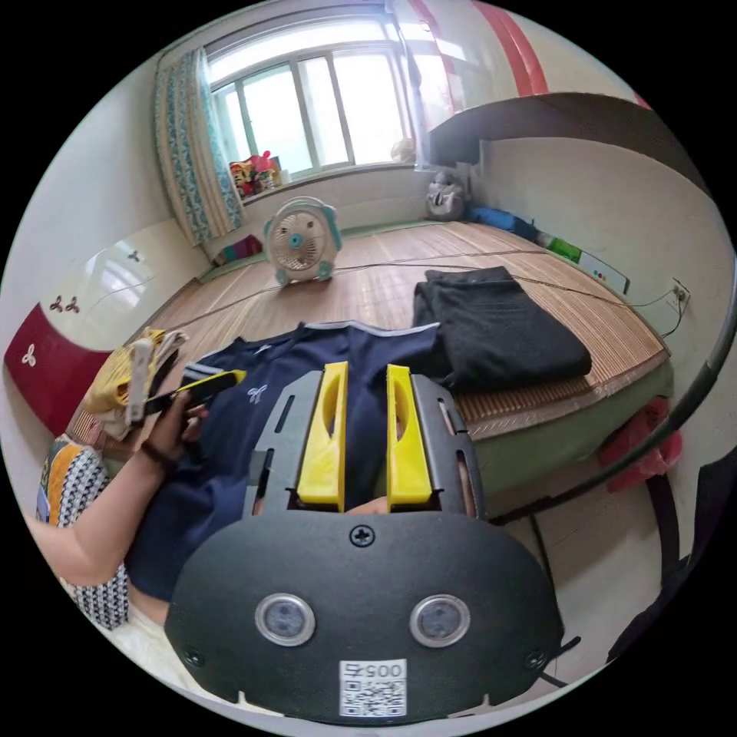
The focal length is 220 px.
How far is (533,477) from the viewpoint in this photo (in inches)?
11.90

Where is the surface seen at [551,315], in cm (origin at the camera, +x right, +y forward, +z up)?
(42.1, 38.8, 13.4)

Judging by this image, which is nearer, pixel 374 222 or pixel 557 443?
pixel 557 443

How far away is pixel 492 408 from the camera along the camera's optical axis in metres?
0.324

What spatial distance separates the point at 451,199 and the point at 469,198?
1.117ft

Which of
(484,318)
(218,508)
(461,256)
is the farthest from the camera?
(461,256)

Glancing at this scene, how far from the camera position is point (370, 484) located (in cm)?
28.8

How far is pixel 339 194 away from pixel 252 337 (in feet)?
5.246

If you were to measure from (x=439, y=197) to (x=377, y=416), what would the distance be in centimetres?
178.9

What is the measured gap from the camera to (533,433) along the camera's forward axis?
29.1 cm

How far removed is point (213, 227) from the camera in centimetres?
129.4

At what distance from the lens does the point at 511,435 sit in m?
0.294

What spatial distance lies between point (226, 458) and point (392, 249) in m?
1.080

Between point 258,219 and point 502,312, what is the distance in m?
2.031

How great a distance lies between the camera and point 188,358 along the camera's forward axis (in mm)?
607

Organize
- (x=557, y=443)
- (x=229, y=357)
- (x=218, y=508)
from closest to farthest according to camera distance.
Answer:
(x=218, y=508), (x=557, y=443), (x=229, y=357)

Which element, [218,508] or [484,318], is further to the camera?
[484,318]

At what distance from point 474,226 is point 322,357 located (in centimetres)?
147.0

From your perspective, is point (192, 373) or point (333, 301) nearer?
point (192, 373)

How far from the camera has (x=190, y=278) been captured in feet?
4.364

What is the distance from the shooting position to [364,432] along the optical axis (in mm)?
318

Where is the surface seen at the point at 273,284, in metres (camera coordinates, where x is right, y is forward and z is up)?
(-0.460, 0.905, 0.417)

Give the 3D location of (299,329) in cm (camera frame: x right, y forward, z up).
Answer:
(-19.2, 54.7, 11.6)
